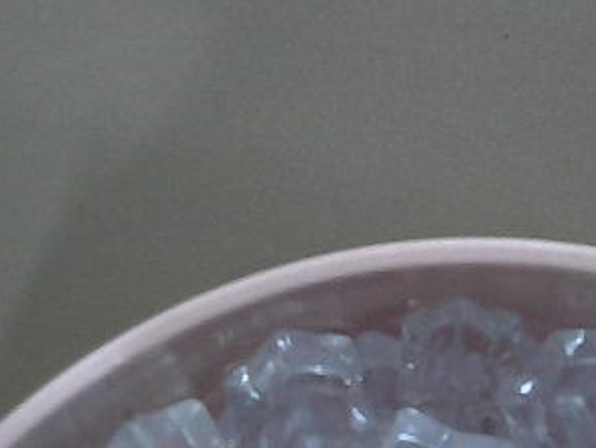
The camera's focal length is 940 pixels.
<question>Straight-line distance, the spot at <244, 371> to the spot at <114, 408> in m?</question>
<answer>The 3D distance between the spot at <244, 371> and the spot at <114, 408> comes to 0.027 m.</answer>
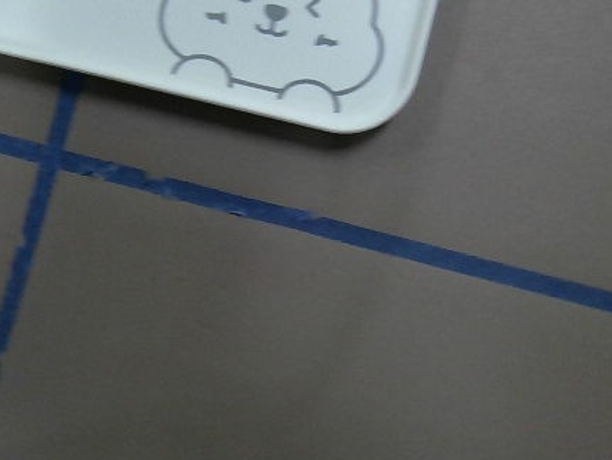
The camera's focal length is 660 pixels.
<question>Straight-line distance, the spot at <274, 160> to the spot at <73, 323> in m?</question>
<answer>The 3D distance between the spot at <274, 160> and the spot at <73, 323> comes to 0.129 m.</answer>
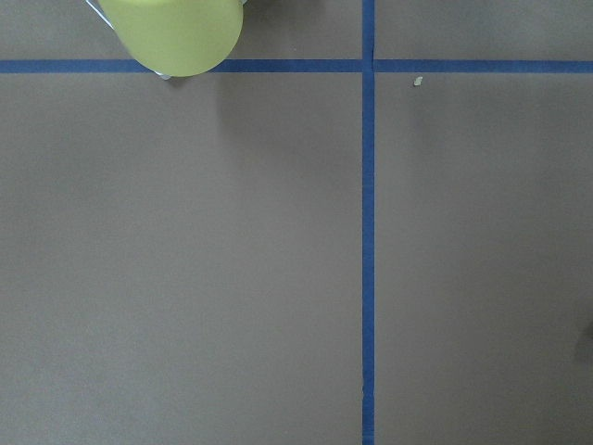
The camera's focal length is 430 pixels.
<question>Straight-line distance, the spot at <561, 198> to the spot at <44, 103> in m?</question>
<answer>The 3D distance between the spot at <561, 198> and the spot at <44, 103> comes to 0.414 m.</answer>
